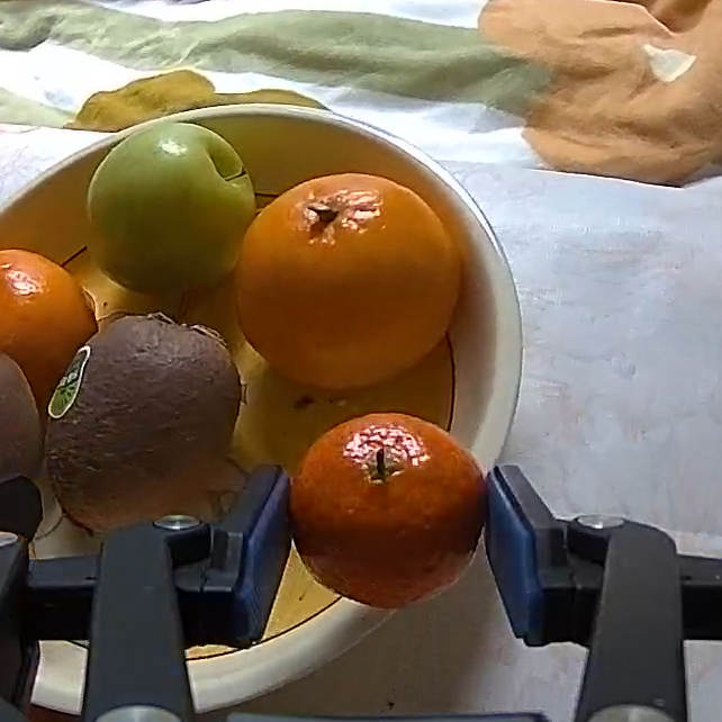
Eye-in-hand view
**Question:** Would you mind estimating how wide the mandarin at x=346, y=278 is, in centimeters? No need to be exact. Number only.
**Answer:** 6

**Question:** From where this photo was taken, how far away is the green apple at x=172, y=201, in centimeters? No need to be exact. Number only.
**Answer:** 24

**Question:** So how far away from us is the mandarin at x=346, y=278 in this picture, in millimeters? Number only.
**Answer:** 213

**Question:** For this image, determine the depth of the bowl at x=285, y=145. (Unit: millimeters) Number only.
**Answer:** 281

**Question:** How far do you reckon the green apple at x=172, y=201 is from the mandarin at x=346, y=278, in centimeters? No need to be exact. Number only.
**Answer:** 7

